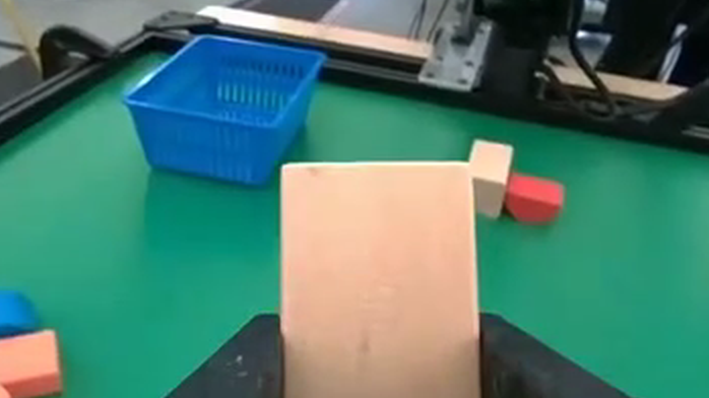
When point (x=510, y=53) and the tan wooden block seen at (x=380, y=356) are compared by distance to the camera, the closer is the tan wooden block seen at (x=380, y=356).
Point (x=387, y=275) is at a depth of 3.9 inches.
Of point (x=334, y=106) and point (x=133, y=356), the one in front from the camera's view is point (x=133, y=356).
